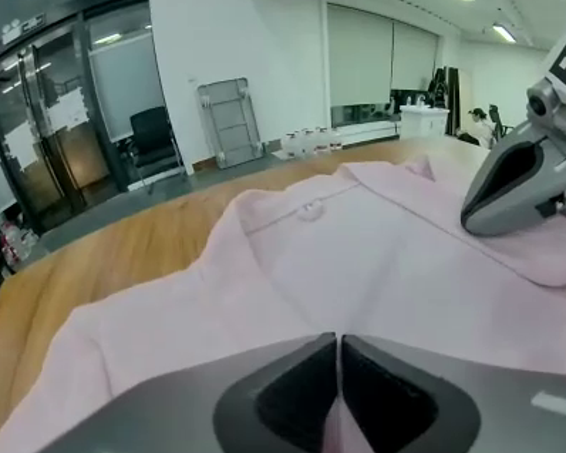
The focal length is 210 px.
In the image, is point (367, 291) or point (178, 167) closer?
point (367, 291)

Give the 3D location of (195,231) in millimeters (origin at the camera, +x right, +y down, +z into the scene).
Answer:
(-96, 5, 237)

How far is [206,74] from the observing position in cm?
246.8

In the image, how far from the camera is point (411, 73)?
3.648 m

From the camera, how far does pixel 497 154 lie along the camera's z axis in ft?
0.424

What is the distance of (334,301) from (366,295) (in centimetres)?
2.2

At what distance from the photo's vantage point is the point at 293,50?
2.661 meters

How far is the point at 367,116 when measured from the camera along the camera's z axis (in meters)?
3.879

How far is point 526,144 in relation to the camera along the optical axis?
0.100 metres

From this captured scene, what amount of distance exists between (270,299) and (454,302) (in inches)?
4.81

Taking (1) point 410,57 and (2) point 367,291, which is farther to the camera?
(1) point 410,57

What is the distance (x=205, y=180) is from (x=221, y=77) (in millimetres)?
1359

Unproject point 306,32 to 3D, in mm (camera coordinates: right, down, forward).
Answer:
(191, -2882, 2564)

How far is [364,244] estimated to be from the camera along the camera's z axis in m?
0.171

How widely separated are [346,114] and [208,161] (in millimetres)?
2624

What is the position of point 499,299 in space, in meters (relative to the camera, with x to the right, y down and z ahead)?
(0.145, 0.052, 0.095)

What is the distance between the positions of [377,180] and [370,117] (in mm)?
4586

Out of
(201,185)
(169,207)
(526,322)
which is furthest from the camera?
(201,185)

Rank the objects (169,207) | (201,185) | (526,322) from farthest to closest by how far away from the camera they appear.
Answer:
(201,185) > (169,207) > (526,322)

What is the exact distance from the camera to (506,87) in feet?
9.245

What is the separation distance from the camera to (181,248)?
0.215 metres

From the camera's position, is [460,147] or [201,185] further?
[201,185]

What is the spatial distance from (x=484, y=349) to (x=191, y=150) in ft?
10.802
